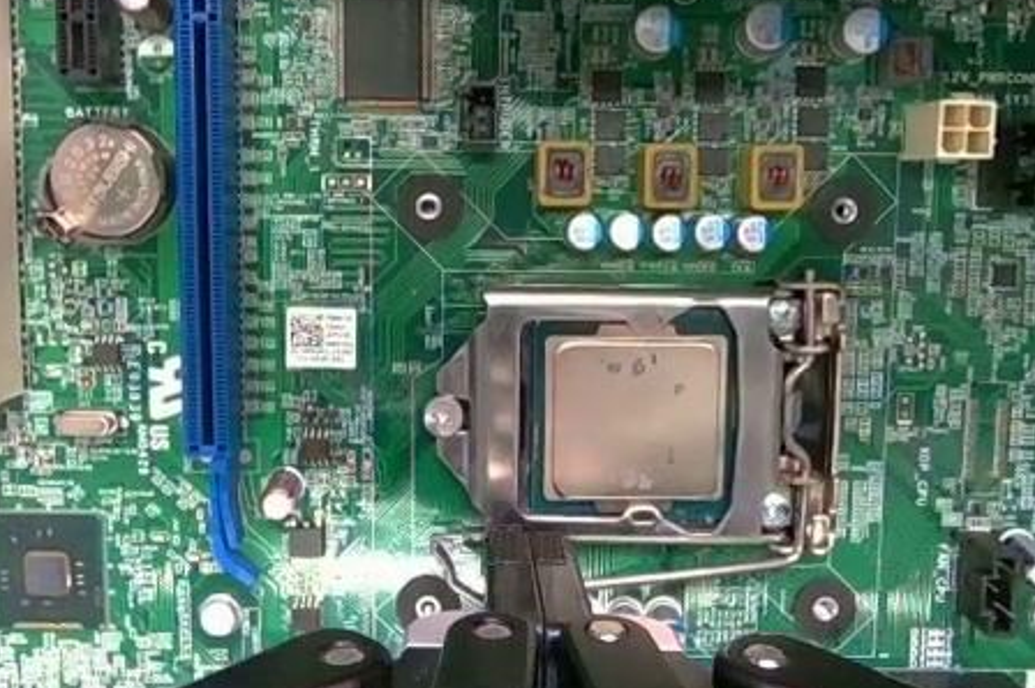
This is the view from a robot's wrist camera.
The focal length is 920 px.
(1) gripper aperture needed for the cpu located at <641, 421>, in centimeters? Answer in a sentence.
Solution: Edge to edge, the cpu located at <641, 421> spans 3.2 cm.
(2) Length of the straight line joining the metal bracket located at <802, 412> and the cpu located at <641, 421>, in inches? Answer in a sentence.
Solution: In the real scene, the metal bracket located at <802, 412> and the cpu located at <641, 421> are separated by 1.2 in, point to point.
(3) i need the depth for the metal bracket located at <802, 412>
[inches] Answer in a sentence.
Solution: From the viewpoint of this photo, the metal bracket located at <802, 412> is 6.6 in away.
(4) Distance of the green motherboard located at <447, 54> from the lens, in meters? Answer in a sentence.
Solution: The z-distance from the camera to the green motherboard located at <447, 54> is 0.164 m.
